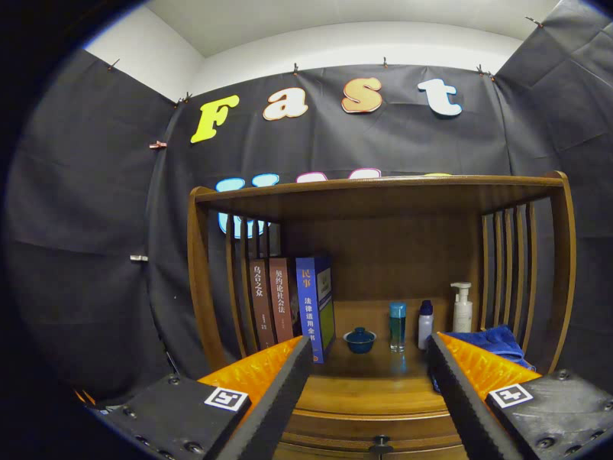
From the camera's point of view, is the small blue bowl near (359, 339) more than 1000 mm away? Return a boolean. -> False
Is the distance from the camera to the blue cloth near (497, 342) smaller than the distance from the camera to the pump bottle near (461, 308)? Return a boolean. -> True
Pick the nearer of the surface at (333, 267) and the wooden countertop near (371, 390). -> The wooden countertop near (371, 390) is closer to the camera.
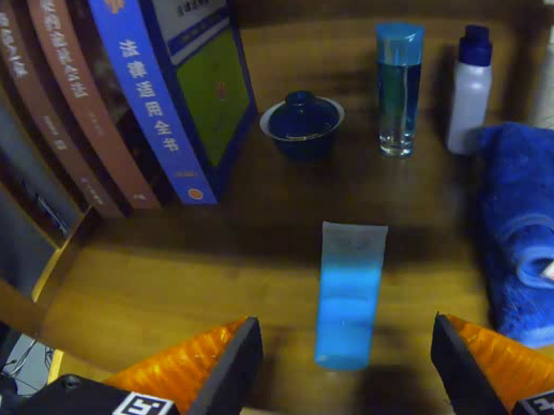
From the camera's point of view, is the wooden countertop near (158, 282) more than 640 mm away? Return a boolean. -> False
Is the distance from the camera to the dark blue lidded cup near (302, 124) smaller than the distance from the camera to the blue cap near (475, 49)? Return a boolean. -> False
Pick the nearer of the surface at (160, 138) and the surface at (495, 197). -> The surface at (495, 197) is closer to the camera.
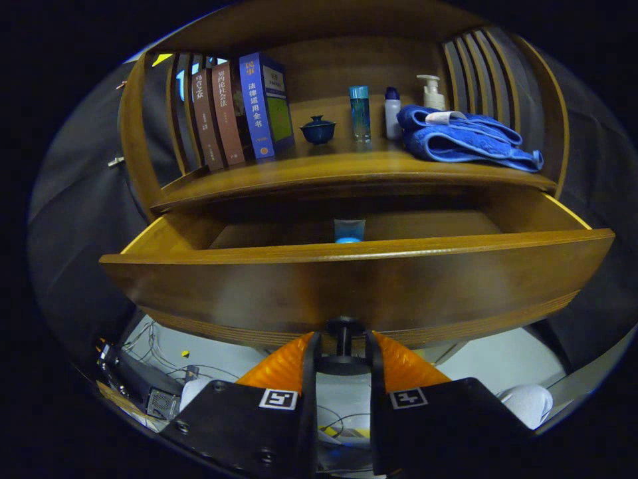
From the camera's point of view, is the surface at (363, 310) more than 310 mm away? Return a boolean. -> False
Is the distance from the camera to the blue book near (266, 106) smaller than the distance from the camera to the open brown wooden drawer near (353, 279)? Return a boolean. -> False
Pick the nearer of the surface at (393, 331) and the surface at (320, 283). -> The surface at (320, 283) is closer to the camera.
